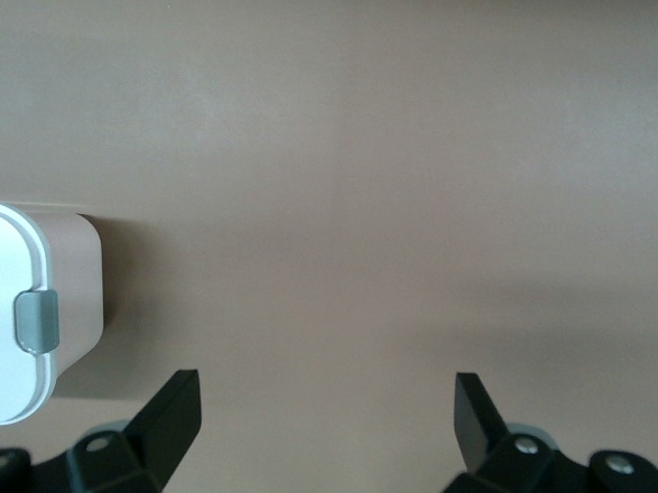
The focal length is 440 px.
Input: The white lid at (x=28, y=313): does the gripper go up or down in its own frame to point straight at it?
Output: In the gripper frame, pointing straight at the white lid at (x=28, y=313) requires the gripper to move down.
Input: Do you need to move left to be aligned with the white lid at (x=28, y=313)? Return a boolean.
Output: true
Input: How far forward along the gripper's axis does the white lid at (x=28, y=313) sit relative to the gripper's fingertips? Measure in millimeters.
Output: Along the tool axis, the white lid at (x=28, y=313) sits beyond the tool tip by 249 millimeters.
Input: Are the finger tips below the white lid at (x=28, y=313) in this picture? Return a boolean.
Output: True.
